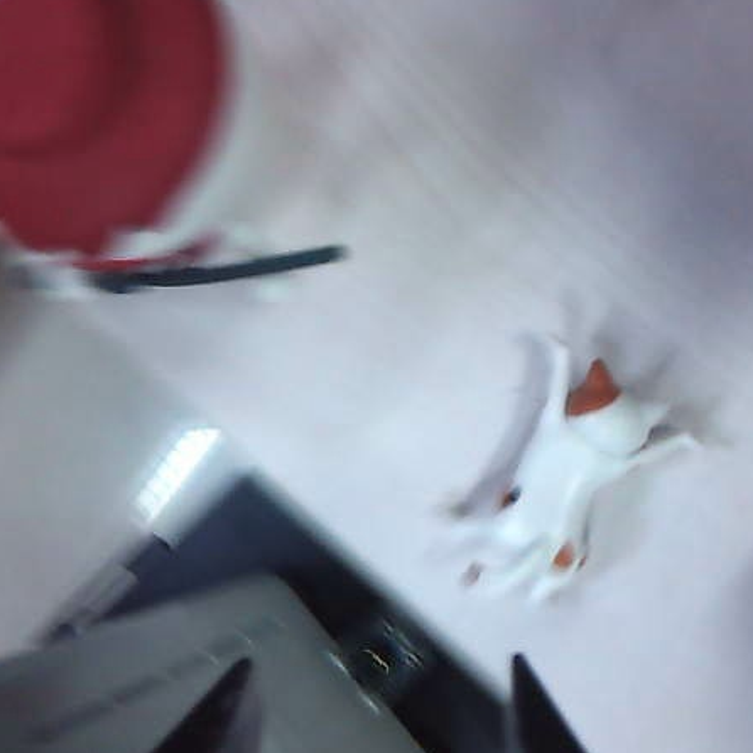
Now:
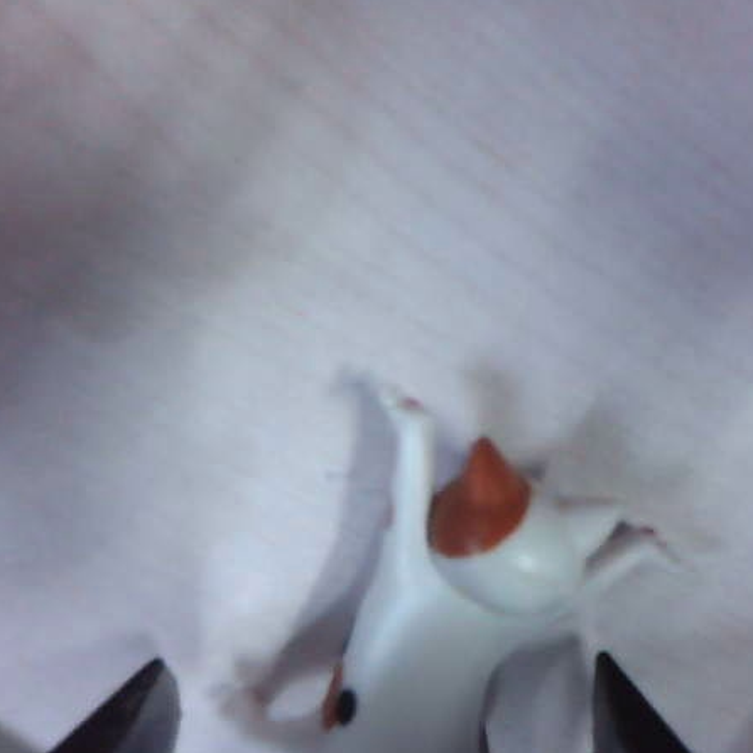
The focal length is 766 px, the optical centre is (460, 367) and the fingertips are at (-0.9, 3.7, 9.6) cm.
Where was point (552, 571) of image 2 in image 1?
[629, 428]
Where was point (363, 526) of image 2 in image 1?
[526, 417]
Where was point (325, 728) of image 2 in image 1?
[501, 504]
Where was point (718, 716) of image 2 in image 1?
[727, 549]
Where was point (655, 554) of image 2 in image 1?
[694, 443]
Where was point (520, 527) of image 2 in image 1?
[615, 402]
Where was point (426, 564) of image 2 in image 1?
[562, 422]
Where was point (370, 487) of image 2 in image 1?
[532, 396]
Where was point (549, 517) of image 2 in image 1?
[631, 401]
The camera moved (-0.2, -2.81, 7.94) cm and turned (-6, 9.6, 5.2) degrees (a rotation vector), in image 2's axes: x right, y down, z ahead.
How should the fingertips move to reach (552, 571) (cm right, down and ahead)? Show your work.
Match in image 1: (629, 428)
Lens distortion: small
With the camera's turn undone = (629, 428) rotated by (6, -9.6, -5.2) degrees = (499, 338)
Shift in y = 338 − 571 = -233 px
Pixels from centre = 338 − 367 = -29 px
Depth = (focal length × move down − pixels from centre × move ahead) ÷ shift = (766 × (-2.81) − (-29) × 7.94) ÷ (-233) = (-2152.46 − (-230.26)) ÷ (-233) = -1922.2 ÷ (-233) = 8.2 cm
Right of the camera = (x − centre x) × depth ÷ focal length = (552 − 460) × 8.2 ÷ 766 = 1.0 cm
Down from the camera = (y − centre y) × depth ÷ focal length = (571 − 367) × 8.2 ÷ 766 = 2.2 cm
From the fingertips = (right, down, depth) − fingertips = (1.0, 2.2, 8.2) − (-0.9, 3.7, 9.6) = (1.9, -1.5, -1.4) cm
Between the fingers? no
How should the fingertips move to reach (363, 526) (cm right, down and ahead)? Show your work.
Match in image 1: (526, 417)
Lens distortion: small
With the camera's turn undone = (526, 417) rotated by (6, -9.6, -5.2) degrees = (398, 336)
Shift in y = 336 − 526 = -190 px
Pixels from centre = 336 − 367 = -31 px
Depth = (focal length × move down − pixels from centre × move ahead) ÷ shift = (766 × (-2.81) − (-31) × 7.94) ÷ (-190) = (-2152.46 − (-246.14)) ÷ (-190) = -1906.32 ÷ (-190) = 10.0 cm
Right of the camera = (x − centre x) × depth ÷ focal length = (363 − 460) × 10.0 ÷ 766 = -1.3 cm
Down from the camera = (y − centre y) × depth ÷ focal length = (526 − 367) × 10.0 ÷ 766 = 2.1 cm
From the fingertips = (right, down, depth) − fingertips = (-1.3, 2.1, 10.0) − (-0.9, 3.7, 9.6) = (-0.4, -1.6, 0.4) cm
Between the fingers? maybe
